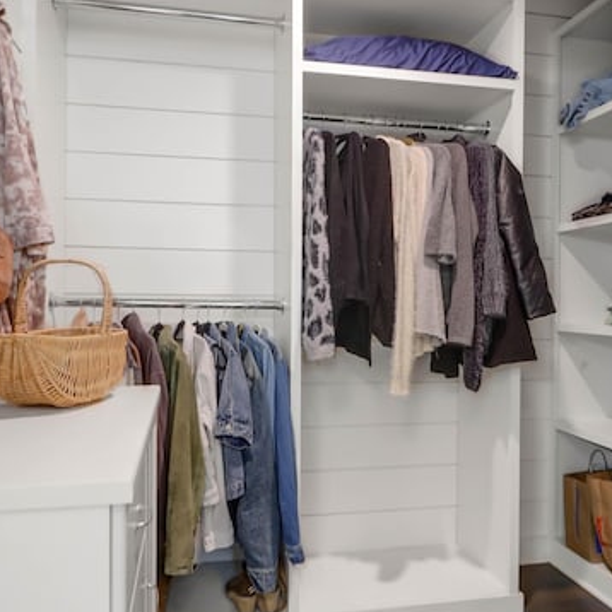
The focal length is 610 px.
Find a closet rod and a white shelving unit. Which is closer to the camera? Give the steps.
Closet rod: at (170, 301), depth: about 206.3 cm
White shelving unit: at (607, 262), depth: about 241.1 cm
Comparison: 206.3 < 241.1
Closer to the camera: closet rod
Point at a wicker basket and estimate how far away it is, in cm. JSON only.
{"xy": [57, 354], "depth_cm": 125.1}
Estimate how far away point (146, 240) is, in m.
2.104
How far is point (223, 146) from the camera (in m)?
2.150
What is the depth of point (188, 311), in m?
2.122
